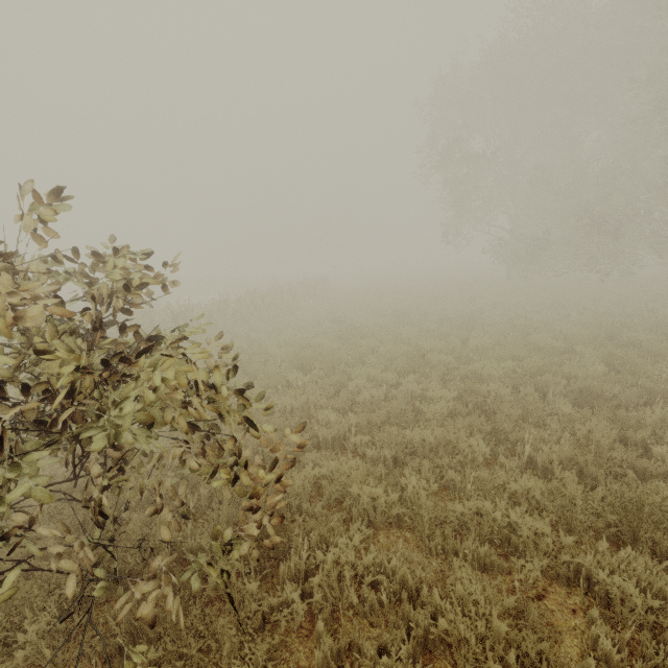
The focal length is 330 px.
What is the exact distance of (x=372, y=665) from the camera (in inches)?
97.5

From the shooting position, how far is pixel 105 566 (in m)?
3.43

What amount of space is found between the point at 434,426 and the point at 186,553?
12.6 feet

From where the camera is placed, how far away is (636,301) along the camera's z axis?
50.8 feet

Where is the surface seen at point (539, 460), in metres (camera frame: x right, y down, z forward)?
(3.02, 1.87, 4.92)

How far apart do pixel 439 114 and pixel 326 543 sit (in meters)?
27.7

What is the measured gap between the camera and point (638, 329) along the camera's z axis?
1057 centimetres

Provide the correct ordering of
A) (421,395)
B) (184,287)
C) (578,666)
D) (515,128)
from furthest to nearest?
(184,287), (515,128), (421,395), (578,666)

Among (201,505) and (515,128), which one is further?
(515,128)

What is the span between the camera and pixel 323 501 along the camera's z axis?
4.49 m

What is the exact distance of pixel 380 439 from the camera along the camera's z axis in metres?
5.78

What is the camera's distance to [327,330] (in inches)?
553

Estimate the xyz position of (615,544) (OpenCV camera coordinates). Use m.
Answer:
(3.22, 2.41, 3.83)

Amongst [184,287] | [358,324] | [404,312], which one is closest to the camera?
[358,324]

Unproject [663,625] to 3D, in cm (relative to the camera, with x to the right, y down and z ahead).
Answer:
(271, 240, 275)

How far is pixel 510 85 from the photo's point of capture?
21.2 m

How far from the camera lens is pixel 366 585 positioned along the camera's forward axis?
3.30 meters

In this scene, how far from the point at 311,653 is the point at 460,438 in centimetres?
335

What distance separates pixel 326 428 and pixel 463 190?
20.9 m

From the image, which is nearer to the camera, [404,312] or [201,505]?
[201,505]

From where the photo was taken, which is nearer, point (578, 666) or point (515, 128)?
point (578, 666)

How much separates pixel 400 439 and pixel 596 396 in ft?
14.3
